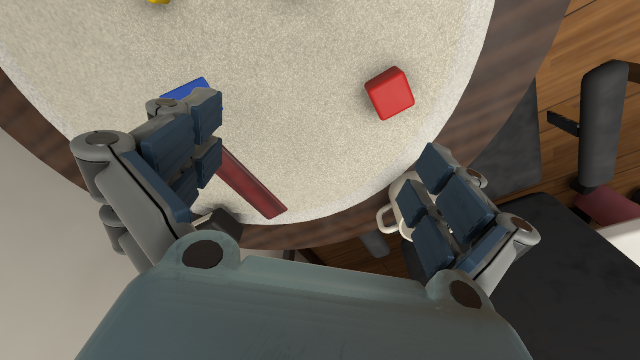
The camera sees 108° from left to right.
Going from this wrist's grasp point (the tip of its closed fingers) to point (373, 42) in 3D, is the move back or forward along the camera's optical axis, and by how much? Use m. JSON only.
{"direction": "forward", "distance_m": 0.169}

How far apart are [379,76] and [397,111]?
0.183ft

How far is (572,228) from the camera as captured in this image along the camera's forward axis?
0.575 meters

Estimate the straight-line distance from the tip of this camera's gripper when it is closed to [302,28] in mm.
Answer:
244

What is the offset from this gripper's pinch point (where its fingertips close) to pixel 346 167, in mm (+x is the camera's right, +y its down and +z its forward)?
(48, -6, 287)

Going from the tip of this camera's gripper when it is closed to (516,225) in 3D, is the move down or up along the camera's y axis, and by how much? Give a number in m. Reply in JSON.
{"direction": "down", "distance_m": 0.034}

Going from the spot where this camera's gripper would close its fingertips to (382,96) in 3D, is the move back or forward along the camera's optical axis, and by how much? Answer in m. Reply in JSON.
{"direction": "forward", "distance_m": 0.171}

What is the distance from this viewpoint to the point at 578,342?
1.458ft

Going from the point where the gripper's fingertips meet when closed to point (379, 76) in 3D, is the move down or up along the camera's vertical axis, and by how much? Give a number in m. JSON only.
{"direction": "up", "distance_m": 0.129}

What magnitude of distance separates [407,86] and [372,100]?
0.155ft

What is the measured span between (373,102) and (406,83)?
0.047 meters

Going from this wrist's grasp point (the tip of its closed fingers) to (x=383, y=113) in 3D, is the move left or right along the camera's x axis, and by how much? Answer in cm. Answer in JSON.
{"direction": "right", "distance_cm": 8.9}

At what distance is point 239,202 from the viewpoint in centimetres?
49.0

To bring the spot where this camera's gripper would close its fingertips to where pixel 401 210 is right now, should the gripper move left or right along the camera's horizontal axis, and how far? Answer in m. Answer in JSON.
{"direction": "right", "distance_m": 0.053}

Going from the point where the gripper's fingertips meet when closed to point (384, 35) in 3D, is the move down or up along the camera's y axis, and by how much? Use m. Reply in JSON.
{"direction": "up", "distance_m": 0.174}

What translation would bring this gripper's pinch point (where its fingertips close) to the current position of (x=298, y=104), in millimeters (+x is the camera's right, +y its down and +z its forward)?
(-34, -101, 220)

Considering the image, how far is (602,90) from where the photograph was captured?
1.388 ft

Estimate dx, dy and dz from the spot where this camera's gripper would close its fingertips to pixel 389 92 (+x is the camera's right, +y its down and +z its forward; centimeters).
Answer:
(9.2, -10.0, 16.7)

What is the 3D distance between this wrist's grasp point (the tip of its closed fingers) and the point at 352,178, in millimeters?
308

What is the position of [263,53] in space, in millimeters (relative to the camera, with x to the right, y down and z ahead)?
(-78, -175, 327)
